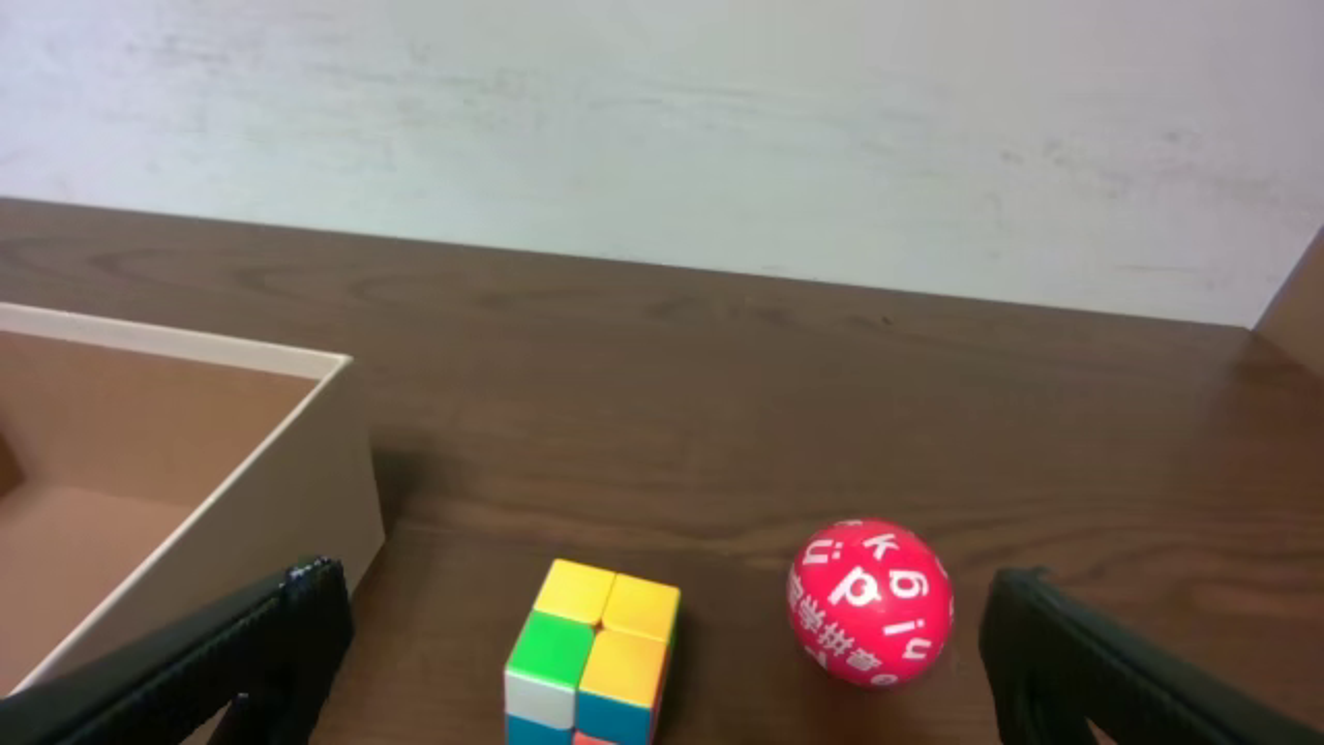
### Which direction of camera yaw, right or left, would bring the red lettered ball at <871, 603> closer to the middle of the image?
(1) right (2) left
1

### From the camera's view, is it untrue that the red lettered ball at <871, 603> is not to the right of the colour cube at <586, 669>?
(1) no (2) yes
2

